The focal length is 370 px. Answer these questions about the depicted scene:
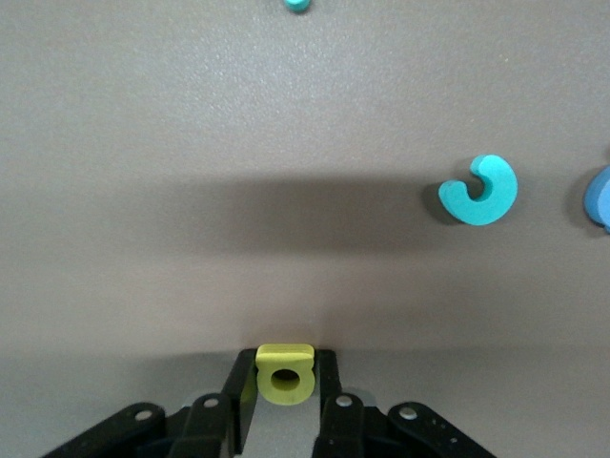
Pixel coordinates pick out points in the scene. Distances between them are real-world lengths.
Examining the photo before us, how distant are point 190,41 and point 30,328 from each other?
13.5 centimetres

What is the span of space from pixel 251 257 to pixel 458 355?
3.76 inches

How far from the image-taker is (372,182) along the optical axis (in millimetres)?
137

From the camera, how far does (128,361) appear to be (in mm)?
158

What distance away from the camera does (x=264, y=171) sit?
0.137 meters

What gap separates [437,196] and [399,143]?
0.024 meters

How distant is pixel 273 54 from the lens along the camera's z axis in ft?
0.418

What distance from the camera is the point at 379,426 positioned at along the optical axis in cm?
11.2

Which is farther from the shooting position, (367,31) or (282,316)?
(282,316)

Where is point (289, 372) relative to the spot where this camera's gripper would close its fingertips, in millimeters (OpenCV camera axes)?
(2, -3, -7)

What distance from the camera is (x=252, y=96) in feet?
0.430

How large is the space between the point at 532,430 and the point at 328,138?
155mm

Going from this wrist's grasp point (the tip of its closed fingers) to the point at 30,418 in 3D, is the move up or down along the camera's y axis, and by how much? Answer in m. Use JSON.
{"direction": "down", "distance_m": 0.021}

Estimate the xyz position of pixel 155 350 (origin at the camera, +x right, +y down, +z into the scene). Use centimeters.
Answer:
(-6.5, 5.0, 15.6)

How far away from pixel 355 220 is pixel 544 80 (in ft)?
0.267

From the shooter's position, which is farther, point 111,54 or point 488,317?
point 488,317

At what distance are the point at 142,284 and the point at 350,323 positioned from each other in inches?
3.39

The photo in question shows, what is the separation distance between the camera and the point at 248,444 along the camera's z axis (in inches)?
6.56

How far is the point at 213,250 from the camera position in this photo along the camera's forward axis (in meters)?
0.145

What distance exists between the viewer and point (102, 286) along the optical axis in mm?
150

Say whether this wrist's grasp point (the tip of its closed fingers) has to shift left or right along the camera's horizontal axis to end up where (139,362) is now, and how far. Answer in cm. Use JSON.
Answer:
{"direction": "left", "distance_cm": 6.2}

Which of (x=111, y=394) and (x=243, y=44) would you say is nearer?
(x=243, y=44)

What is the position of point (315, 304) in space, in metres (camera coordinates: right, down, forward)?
(0.003, 0.029, 0.150)

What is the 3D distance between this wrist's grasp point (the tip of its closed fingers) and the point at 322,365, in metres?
0.026

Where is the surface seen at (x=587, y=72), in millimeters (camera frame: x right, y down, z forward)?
(96, -55, 126)
